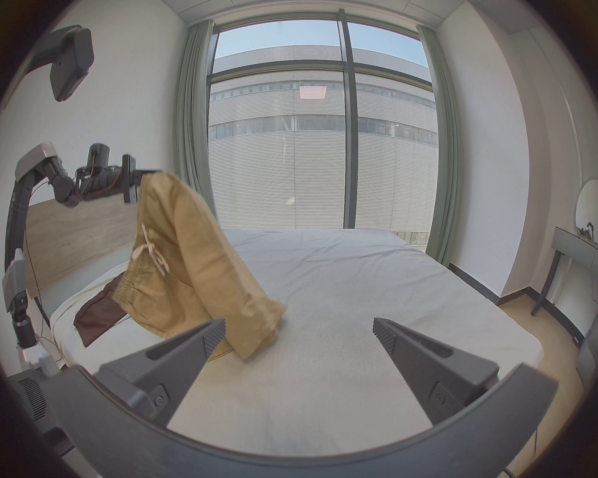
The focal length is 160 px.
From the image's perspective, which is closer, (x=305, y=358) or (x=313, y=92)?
(x=305, y=358)

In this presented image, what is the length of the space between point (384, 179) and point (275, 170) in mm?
1036

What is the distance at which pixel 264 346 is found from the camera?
1.151ft

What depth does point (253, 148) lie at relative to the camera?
4.584ft

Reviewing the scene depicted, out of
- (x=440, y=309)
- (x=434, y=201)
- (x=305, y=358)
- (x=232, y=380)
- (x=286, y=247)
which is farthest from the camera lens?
(x=434, y=201)

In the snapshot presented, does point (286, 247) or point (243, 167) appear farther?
point (243, 167)

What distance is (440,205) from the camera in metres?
1.24

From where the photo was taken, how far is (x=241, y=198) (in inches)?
60.04

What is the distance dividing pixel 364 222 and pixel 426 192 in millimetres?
764

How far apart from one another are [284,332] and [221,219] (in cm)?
146.4

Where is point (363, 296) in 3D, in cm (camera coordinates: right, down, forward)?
(23.0, 20.1, 53.0)

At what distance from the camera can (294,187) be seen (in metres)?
1.51

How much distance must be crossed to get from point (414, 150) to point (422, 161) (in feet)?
0.47

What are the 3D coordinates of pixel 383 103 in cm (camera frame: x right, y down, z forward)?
(81.8, -131.3, 115.6)

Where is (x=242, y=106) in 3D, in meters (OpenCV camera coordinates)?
(-0.560, -1.317, 1.270)

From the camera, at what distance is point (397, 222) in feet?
4.83

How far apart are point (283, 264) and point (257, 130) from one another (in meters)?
1.34

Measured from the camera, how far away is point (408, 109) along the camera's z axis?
45.06 inches

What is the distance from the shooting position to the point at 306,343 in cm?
35.9

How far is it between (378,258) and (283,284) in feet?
1.79

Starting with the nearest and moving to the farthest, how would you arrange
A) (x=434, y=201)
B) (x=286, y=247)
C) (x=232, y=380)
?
(x=232, y=380), (x=286, y=247), (x=434, y=201)

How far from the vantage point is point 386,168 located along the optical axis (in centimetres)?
133.4

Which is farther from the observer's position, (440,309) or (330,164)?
(330,164)
